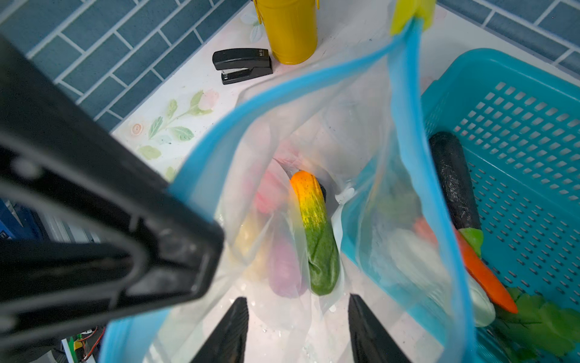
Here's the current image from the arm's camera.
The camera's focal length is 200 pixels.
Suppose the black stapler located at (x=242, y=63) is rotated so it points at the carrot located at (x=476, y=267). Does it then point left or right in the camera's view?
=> right
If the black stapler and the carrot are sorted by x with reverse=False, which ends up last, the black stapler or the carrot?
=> the carrot
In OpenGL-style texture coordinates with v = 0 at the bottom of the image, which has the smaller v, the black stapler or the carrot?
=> the carrot
